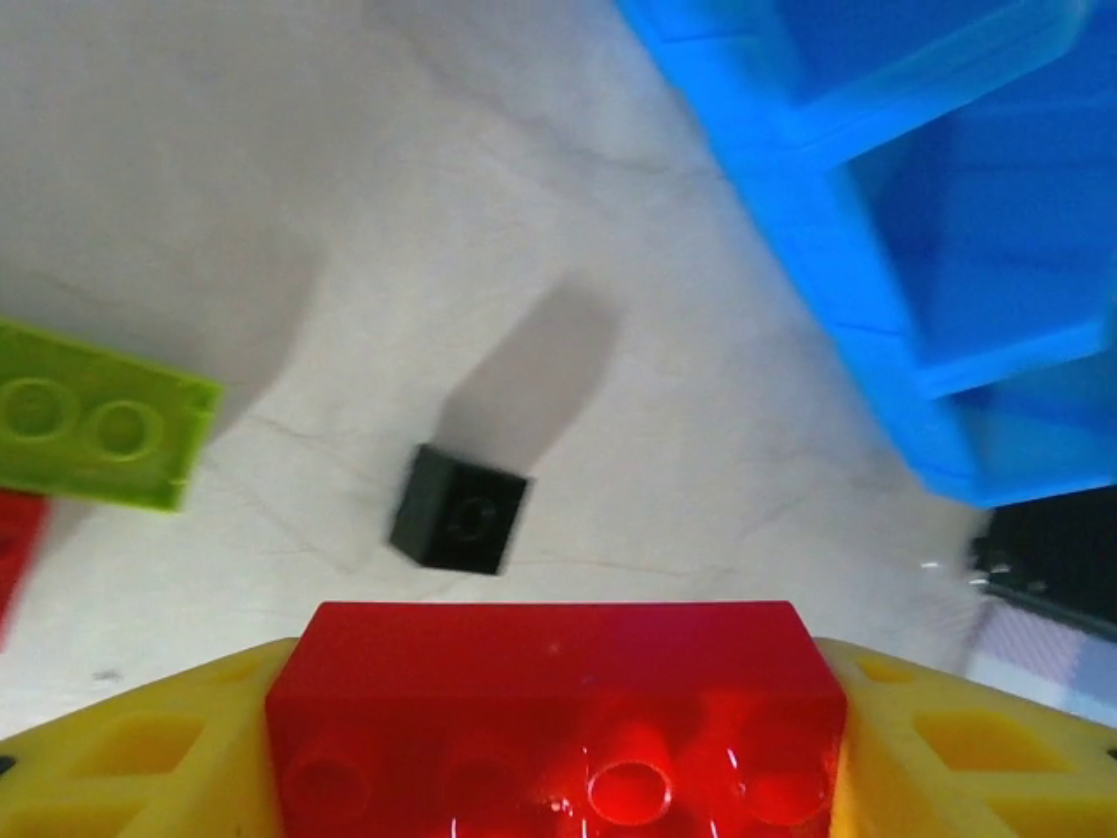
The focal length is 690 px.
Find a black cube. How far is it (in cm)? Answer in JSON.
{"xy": [459, 507], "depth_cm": 19.3}
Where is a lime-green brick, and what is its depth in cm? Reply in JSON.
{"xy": [98, 426], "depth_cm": 14.1}
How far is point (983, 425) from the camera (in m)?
0.428
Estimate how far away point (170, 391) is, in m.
0.150
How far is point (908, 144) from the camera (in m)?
0.356
